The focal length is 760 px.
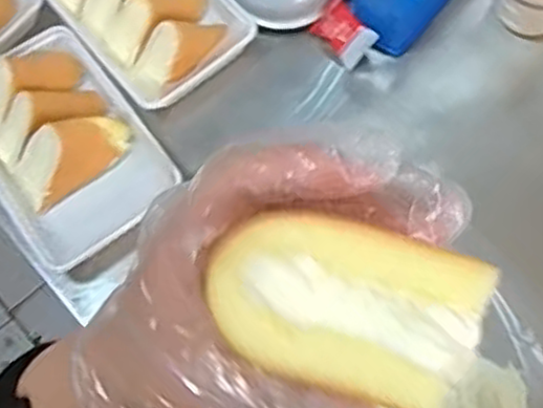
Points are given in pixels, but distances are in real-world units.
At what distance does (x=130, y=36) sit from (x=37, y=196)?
0.527 ft

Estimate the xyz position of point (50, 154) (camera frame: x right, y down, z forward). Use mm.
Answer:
(-180, -41, 632)

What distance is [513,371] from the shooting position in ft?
1.888

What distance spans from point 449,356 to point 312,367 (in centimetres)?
3.6

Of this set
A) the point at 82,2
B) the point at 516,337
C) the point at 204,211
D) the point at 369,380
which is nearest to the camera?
the point at 369,380

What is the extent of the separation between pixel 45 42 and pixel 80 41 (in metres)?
0.030

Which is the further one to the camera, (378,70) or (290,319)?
(378,70)

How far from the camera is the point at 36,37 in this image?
681 mm

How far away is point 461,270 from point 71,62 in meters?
0.567

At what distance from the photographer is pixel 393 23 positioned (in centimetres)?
66.5

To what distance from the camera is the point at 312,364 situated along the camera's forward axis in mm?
204

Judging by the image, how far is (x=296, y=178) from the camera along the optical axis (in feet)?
0.693

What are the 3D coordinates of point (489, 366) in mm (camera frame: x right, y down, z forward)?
(165, 122, 572)

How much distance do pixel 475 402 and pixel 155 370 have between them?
14.87 inches

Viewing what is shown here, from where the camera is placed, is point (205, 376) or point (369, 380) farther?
point (205, 376)

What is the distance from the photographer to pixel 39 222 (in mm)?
648

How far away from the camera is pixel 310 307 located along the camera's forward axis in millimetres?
202

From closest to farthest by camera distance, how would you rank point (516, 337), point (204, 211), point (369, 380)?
point (369, 380) < point (204, 211) < point (516, 337)

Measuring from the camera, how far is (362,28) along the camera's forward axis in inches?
26.33

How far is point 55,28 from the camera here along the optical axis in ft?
2.250

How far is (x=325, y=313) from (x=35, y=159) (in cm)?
48.8

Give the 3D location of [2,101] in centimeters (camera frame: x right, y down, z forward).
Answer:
(-23.1, -8.9, 66.5)

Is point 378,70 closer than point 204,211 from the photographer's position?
No
